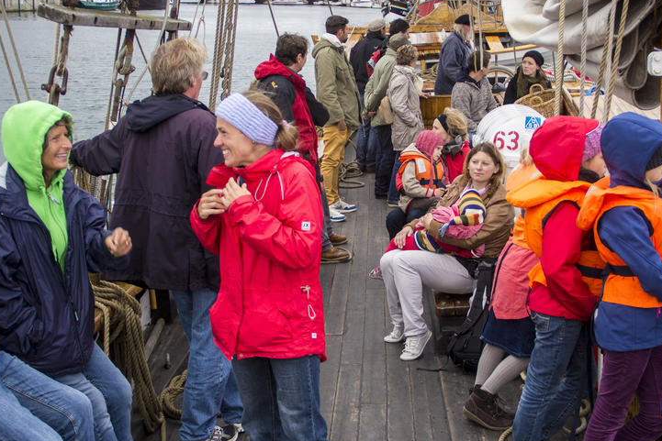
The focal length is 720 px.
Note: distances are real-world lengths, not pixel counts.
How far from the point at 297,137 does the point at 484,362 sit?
4.94 ft

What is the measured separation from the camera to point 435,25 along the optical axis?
13.9 metres

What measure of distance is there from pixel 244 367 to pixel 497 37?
1250cm

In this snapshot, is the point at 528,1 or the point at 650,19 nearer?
the point at 650,19

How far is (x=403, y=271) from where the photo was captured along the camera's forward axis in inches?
149

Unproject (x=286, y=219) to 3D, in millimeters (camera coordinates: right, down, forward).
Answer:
(-131, -3, 2098)

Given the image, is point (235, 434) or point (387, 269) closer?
point (235, 434)

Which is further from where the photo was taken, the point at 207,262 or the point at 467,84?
the point at 467,84

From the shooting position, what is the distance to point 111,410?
2.49 metres

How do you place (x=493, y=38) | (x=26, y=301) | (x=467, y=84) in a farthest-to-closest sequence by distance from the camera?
(x=493, y=38)
(x=467, y=84)
(x=26, y=301)

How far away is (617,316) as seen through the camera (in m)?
2.25

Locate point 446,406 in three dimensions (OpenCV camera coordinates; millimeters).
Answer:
(537, 865, 3361)

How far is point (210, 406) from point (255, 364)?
31.8 inches

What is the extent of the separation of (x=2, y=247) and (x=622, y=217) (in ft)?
6.00

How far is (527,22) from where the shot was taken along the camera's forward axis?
3649 mm

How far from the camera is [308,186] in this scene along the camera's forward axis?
7.05ft

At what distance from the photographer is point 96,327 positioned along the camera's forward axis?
2.90 m

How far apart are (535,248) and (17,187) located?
5.71 feet

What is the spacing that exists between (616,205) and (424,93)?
722 cm

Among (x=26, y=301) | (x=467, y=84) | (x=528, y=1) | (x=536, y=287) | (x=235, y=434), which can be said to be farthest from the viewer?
(x=467, y=84)

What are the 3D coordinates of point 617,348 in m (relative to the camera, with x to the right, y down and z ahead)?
(0.89, 0.40, 2.25)

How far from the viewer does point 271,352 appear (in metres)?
2.12

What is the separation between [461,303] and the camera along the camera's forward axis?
3827 mm
